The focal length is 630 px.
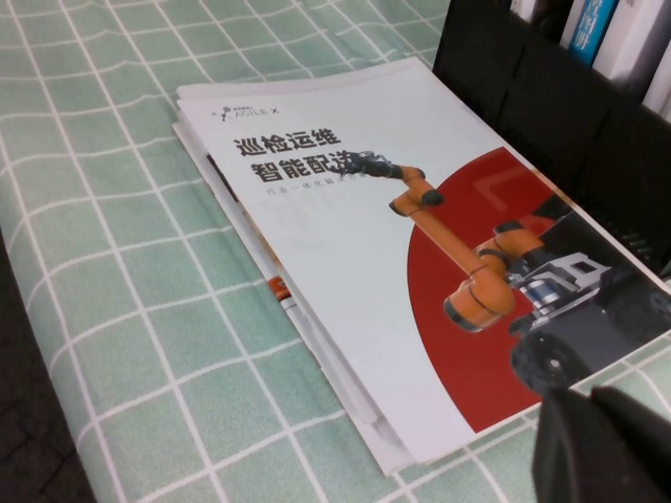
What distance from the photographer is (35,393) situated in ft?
3.267

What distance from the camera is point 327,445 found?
0.315 metres

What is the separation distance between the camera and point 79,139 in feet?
1.495

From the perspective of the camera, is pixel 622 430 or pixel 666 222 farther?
pixel 666 222

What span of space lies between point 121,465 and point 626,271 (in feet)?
1.086

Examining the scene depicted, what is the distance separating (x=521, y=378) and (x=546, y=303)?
0.213 feet

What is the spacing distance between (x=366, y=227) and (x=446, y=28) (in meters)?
0.215

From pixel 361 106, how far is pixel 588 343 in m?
0.257

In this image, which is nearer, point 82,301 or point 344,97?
point 82,301

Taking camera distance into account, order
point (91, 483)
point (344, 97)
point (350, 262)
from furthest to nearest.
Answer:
point (344, 97), point (350, 262), point (91, 483)

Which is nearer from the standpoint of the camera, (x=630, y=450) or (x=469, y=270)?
(x=630, y=450)

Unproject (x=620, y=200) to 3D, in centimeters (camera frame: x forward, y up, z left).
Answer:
(42.7, 3.9, -19.6)

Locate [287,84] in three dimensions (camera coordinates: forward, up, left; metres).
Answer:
(0.526, 0.145, 0.032)

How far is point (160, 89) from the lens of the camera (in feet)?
1.680

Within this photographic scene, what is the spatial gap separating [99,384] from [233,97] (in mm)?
261

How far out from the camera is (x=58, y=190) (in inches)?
16.39

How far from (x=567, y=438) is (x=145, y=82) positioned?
1.608 ft

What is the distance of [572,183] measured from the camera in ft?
1.505

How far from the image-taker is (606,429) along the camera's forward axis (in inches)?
3.77

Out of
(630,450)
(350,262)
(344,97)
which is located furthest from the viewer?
(344,97)

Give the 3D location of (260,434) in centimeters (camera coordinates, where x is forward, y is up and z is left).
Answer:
(31.5, -8.7, 3.3)

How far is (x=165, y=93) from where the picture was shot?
0.509 m

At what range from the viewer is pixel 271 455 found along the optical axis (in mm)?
308
